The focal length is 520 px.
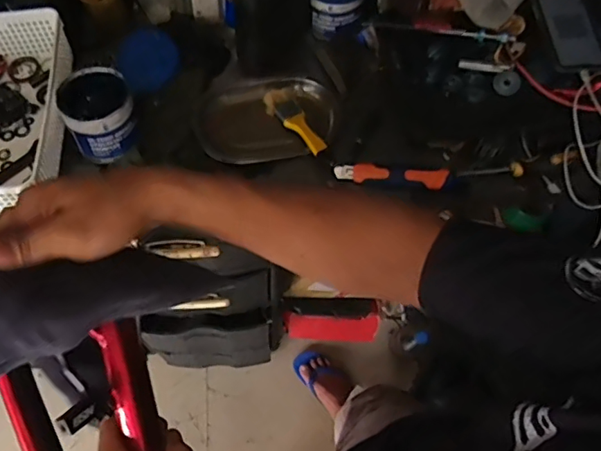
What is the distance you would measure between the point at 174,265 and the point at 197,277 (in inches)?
0.85

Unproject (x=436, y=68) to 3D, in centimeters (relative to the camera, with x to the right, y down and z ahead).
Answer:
(19.7, -23.0, 80.8)

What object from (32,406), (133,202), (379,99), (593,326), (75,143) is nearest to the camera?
(593,326)

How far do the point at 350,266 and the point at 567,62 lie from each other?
1.816 ft

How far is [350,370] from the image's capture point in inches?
57.57

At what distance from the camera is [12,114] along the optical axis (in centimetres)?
77.0

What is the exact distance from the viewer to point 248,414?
4.743ft

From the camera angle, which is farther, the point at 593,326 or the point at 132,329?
the point at 132,329

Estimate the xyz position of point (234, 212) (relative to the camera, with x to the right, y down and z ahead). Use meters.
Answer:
(-0.050, -0.009, 0.383)

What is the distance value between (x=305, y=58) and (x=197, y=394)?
3.291 feet

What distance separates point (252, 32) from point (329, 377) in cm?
97.8

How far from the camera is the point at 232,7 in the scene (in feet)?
2.685

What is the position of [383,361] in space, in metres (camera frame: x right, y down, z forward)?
(0.219, 0.369, 1.425)

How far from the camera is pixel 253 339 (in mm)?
1216

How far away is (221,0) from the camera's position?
2.766ft

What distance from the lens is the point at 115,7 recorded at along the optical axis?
33.19 inches

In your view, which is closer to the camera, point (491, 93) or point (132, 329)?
point (132, 329)

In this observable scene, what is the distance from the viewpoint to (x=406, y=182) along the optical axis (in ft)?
2.498

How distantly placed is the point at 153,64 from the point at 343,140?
33.2cm

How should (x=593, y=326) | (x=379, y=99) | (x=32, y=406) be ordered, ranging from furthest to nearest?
1. (x=379, y=99)
2. (x=32, y=406)
3. (x=593, y=326)

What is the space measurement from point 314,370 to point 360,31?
0.931 metres

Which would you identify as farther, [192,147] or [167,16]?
[167,16]

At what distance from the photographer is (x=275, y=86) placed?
82.9cm
